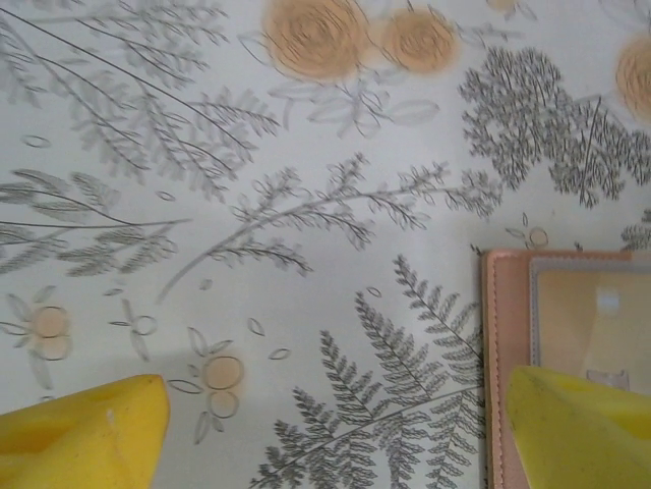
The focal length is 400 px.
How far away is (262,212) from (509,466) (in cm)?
12.4

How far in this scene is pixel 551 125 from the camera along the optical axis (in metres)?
0.16

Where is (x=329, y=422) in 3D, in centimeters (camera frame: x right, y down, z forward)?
(0.0, 6.0, 13.4)

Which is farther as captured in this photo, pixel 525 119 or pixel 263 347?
pixel 525 119

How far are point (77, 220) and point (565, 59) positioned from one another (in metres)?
0.20

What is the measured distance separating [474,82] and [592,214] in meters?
0.07

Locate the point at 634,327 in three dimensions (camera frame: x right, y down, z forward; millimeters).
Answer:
(115, 31, 147)

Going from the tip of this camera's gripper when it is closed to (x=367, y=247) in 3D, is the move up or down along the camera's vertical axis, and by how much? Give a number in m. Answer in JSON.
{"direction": "up", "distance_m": 0.034}

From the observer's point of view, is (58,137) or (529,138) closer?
(58,137)

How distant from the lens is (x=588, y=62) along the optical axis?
0.17 metres

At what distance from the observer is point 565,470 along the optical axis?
7.2 centimetres

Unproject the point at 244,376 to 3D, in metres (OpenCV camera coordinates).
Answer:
(-0.028, 0.044, 0.133)

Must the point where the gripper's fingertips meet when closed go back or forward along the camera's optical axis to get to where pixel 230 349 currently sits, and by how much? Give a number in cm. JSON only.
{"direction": "forward", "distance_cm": 3.9}

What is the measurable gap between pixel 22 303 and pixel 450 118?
16.4cm

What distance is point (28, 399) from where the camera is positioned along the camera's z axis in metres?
0.12

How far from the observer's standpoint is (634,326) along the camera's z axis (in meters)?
0.15

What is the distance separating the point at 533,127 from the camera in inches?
6.21

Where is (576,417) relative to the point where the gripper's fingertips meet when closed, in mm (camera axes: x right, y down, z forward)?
(41, -5, -26)

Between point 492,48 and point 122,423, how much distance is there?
17.8 cm

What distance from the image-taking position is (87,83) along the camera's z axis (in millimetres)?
139

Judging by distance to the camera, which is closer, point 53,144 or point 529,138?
point 53,144

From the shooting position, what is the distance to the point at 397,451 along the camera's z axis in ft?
0.44

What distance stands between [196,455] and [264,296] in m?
0.06

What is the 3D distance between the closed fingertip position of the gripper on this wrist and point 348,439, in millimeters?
51

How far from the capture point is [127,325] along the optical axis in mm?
130
